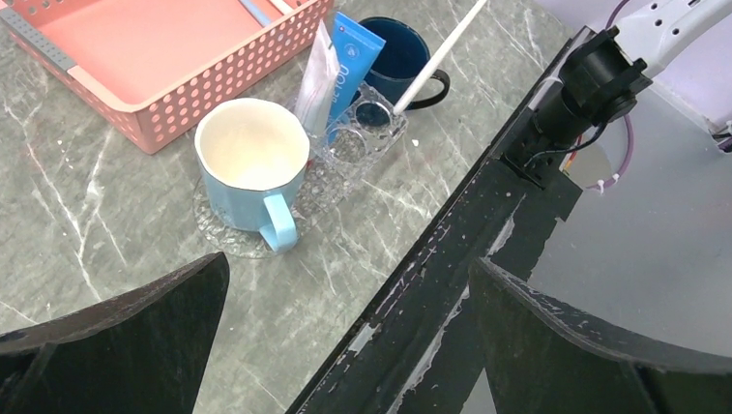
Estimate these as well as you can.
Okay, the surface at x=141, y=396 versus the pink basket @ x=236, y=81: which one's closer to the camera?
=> The surface at x=141, y=396
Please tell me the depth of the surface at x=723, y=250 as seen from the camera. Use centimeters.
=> 57.6 centimeters
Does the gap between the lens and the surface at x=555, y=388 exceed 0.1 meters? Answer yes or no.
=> No
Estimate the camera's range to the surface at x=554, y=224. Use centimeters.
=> 50.7 centimeters
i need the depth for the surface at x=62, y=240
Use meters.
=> 0.354 meters
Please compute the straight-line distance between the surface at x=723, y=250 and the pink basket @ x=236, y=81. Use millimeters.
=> 677 millimeters
